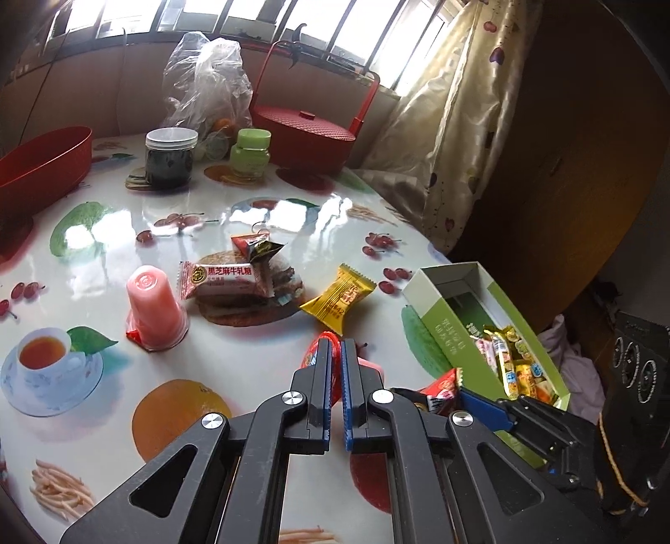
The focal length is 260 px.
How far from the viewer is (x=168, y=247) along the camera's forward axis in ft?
0.64

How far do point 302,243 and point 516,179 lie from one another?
2.980 ft

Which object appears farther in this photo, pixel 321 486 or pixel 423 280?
pixel 423 280

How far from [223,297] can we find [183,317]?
0.114 ft

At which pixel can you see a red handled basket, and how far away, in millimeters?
(304, 130), 362 millimeters

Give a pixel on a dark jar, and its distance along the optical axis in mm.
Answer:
(170,159), 236 mm

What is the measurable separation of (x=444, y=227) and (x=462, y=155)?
227mm

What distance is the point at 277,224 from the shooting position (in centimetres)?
27.6

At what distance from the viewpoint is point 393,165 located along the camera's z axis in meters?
0.73

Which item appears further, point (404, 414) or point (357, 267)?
point (357, 267)

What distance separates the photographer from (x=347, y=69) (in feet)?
1.67

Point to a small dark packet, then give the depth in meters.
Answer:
(258, 247), 0.200 meters

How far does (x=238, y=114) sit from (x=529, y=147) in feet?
3.12

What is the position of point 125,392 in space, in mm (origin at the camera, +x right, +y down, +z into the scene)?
(-124, 67, 105)

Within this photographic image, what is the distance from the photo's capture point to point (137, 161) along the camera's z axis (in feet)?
0.88

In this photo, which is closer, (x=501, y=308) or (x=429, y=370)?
(x=429, y=370)

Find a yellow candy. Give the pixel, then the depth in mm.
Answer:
(339, 299), 200 mm

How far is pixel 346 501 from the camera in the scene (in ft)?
0.37

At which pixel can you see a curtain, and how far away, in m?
(452,126), 0.570 m

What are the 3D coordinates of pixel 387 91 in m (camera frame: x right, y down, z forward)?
(0.171, -0.585, 0.624)

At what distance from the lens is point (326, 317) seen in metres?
0.19

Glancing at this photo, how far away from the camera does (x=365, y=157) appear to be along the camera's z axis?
28.95 inches

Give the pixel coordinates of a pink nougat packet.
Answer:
[224, 278]
